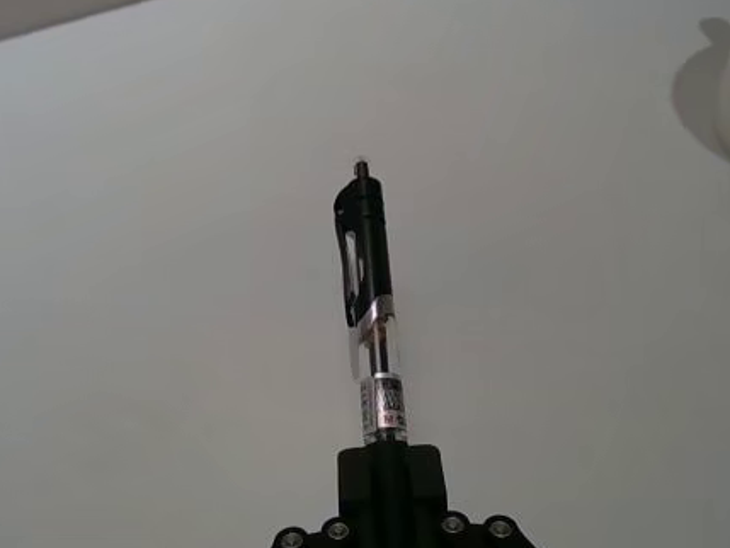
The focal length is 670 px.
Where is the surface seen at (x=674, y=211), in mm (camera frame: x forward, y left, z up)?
(262, -121, 24)

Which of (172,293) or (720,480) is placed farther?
(172,293)

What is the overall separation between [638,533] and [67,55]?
1.094 ft

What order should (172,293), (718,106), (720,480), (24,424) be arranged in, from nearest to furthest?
(720,480) < (24,424) < (172,293) < (718,106)

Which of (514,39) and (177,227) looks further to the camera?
(514,39)

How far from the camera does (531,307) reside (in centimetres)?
24.3

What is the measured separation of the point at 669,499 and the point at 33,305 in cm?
23.0

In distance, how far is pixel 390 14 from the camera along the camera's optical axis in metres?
0.346

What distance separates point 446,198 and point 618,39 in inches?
5.22

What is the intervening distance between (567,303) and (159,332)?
148mm

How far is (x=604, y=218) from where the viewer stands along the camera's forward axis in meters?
0.262

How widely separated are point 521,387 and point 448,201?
0.273 ft

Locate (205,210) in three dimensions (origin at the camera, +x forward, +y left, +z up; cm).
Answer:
(27.7, 6.6, 2.7)

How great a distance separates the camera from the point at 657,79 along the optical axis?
0.998ft

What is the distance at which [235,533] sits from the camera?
0.681 feet

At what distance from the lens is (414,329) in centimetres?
24.1

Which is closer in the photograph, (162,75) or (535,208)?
(535,208)

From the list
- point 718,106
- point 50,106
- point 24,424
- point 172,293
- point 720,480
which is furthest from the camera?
point 50,106

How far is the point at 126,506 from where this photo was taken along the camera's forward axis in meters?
0.213

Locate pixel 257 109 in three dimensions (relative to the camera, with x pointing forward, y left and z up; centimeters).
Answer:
(31.0, 5.0, 7.7)

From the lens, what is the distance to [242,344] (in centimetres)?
24.1

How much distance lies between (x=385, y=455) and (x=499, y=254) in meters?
0.116

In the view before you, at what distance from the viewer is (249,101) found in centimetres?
31.4
